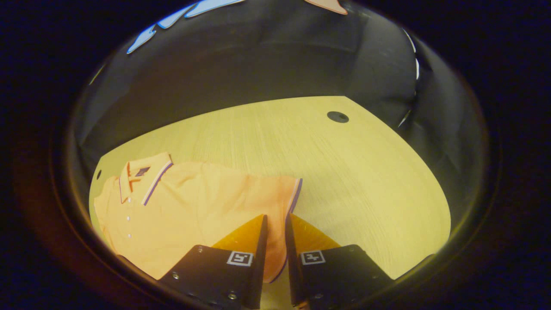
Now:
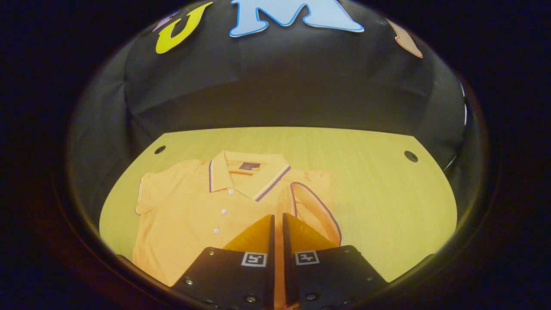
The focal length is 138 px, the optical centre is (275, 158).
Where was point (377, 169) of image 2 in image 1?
[273, 142]
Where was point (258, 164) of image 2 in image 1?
[148, 168]
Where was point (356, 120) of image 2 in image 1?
[254, 91]
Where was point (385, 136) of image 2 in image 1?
[298, 101]
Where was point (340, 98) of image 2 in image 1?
[225, 71]
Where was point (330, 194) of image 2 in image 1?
[201, 187]
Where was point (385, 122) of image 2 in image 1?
[295, 85]
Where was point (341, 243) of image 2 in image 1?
hidden
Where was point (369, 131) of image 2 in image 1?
[277, 99]
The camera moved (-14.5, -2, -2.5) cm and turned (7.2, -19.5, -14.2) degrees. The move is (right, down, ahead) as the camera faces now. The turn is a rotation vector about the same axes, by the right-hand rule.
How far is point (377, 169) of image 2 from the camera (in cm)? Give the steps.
Same point in image 1: (273, 142)
Lens distortion: too large to triangulate
Depth ≈ 24.0 cm
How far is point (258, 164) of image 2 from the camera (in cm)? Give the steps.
Same point in image 1: (148, 168)
Lens distortion: too large to triangulate
Depth ≈ 28.4 cm
